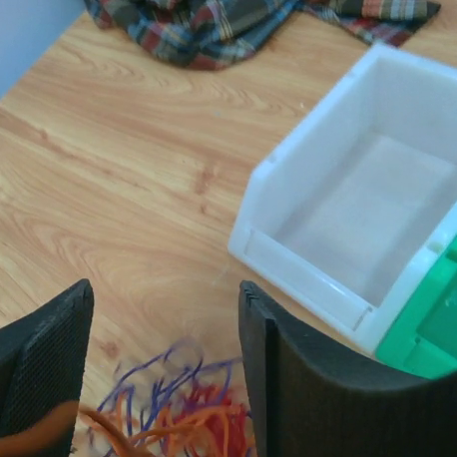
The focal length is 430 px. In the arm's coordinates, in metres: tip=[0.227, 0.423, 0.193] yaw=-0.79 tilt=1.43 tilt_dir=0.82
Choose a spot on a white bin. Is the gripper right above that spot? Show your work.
White bin: pixel (373, 182)
Going straight down, the gripper lands at: (247, 396)
Gap right in the picture ~ 0.115 m
Gap up in the picture ~ 0.158 m
Picture right, in the arm's axes = (cos(yaw), sin(yaw)) = (cos(-0.79), sin(-0.79)) = (0.704, -0.710)
Picture up, in the arm's axes = (-sin(yaw), cos(yaw)) = (0.710, 0.704)
Move = gap right * picture right + gap up * picture up = 0.115 * (0.704, -0.710) + 0.158 * (0.710, 0.704) = (0.193, 0.030) m
Goal = tip + move = (0.227, 0.423) + (0.193, 0.030) = (0.420, 0.453) m
Length of the move = sqrt(0.193**2 + 0.030**2) = 0.195 m
Lined up (within 0.02 m)? 0.195 >= 0.02, so no
